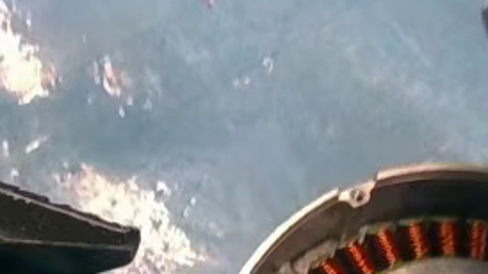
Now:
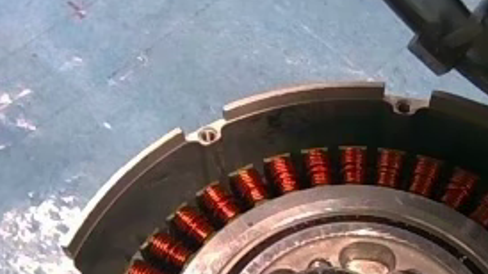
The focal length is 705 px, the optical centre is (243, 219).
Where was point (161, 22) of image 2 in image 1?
[286, 26]
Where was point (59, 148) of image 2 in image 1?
[184, 144]
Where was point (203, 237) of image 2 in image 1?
out of view
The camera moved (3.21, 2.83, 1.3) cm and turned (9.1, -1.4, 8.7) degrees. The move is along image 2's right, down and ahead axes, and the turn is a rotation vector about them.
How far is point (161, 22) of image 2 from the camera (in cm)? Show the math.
Same point in image 1: (286, 26)
Lens distortion: small
Corrected for the turn = (286, 26) rotated by (-9.1, 1.4, -8.7) degrees = (281, 136)
Parallax in x = 281 - 161 = 120 px
Pixels from centre = 281 - 243 = 38 px
Depth = (focal length × move right - pixels from centre × move ahead) / parallax = (705 × 3.21 - 38 × 1.3) / 120 = (2263.05 - 49.4) / 120 = 2213.65 / 120 = 18.4 cm
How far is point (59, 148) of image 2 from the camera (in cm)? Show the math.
Same point in image 1: (184, 144)
Lens distortion: small
Corrected for the turn = (184, 144) rotated by (-9.1, 1.4, -8.7) degrees = (199, 264)
Parallax in x = 199 - 59 = 140 px
Pixels from centre = 199 - 243 = -44 px
Depth = (focal length × move right - pixels from centre × move ahead) / parallax = (705 × 3.21 - (-44) × 1.3) / 140 = (2263.05 - (-57.2)) / 140 = 2320.25 / 140 = 16.6 cm
